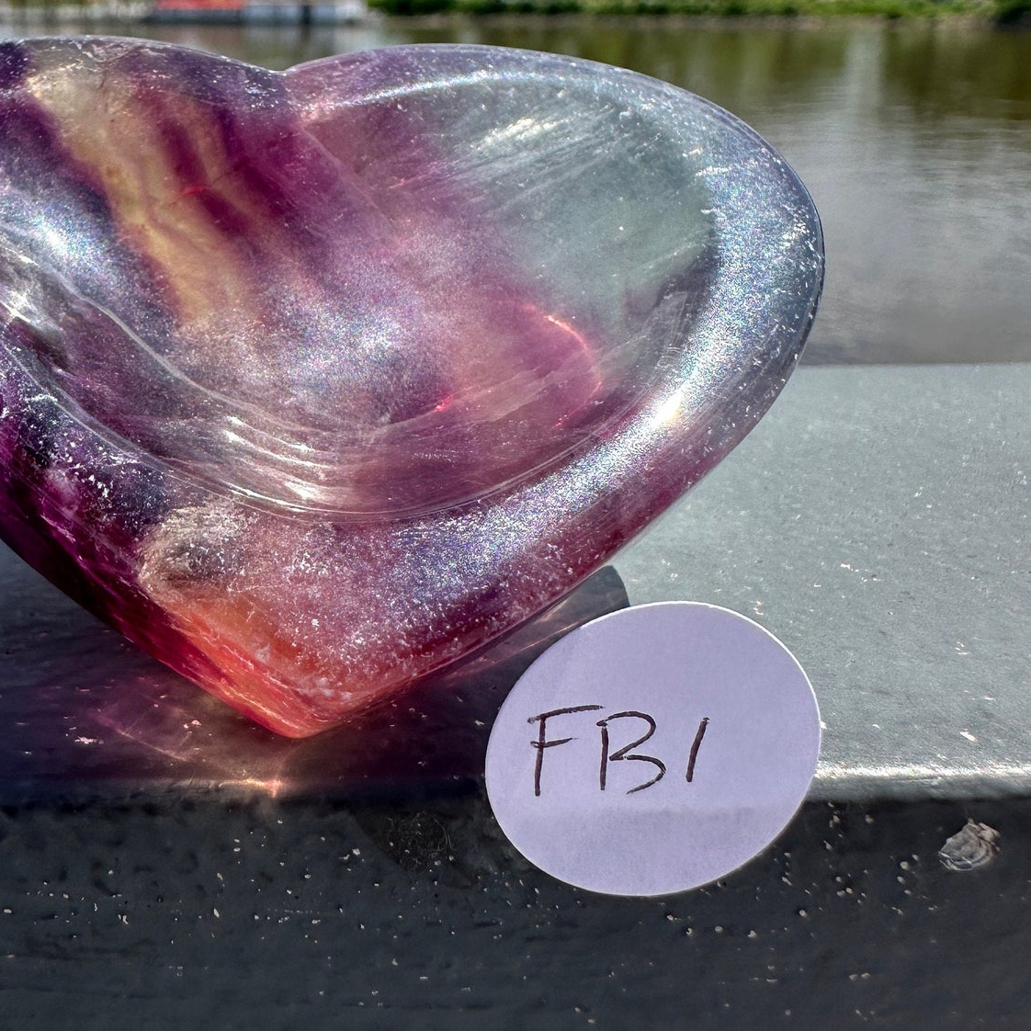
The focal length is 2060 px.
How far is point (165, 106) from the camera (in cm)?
16.0
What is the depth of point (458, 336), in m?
0.16
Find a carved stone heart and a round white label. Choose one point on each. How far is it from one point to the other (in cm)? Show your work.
Carved stone heart: pixel (313, 331), depth ≈ 16.1 cm
Round white label: pixel (652, 749), depth ≈ 15.3 cm
Difference in the image plane ≈ 4.0 cm
Depth difference = 16.1 - 15.3 = 0.8 cm
Total distance = √(difference in the image plane² + depth difference²) = √(4.0² + 0.8²) = 4.1 cm
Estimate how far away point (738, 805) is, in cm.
15.3
